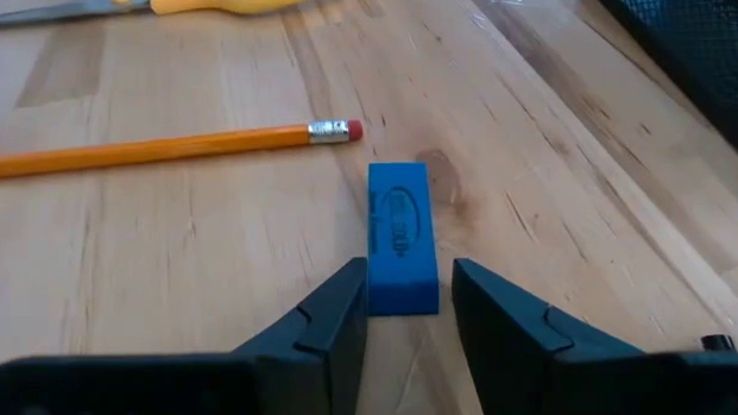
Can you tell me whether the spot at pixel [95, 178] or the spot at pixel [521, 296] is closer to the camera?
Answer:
The spot at pixel [521, 296]
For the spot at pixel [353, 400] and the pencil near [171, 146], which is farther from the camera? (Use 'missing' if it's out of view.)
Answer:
The pencil near [171, 146]
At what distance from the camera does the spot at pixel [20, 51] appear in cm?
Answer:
18.1 cm
